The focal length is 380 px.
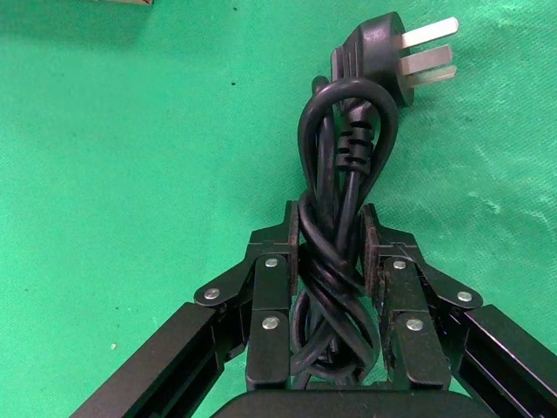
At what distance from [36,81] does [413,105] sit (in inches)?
7.03

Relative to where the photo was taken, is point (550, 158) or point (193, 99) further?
point (193, 99)

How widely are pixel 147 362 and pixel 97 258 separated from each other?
0.407 ft

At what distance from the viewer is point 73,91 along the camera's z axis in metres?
0.188

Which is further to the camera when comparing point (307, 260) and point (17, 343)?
point (17, 343)

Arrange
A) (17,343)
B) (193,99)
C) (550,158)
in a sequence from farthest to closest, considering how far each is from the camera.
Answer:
(17,343), (193,99), (550,158)

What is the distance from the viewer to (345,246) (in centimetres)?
13.8

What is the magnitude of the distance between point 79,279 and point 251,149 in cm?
11.3

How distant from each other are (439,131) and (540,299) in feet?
0.247

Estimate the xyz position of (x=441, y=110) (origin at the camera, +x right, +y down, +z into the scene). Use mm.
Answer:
(62, -38, 140)

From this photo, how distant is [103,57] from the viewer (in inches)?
7.15

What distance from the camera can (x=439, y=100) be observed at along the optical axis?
0.460ft

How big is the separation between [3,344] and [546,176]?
0.277 metres

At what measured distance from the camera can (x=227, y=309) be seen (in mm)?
106

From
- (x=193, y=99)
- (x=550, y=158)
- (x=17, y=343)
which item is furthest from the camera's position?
(x=17, y=343)

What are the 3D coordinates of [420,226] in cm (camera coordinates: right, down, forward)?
(5.7, 0.7, 14.7)

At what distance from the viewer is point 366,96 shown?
0.390 ft

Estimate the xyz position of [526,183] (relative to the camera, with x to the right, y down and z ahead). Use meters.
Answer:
(0.092, -0.010, 0.134)

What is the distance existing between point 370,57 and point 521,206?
8.0 centimetres

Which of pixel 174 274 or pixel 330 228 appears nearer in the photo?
pixel 330 228

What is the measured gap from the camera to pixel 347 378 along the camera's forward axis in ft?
0.488

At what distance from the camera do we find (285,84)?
15.7 centimetres

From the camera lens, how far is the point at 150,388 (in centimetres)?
7.9
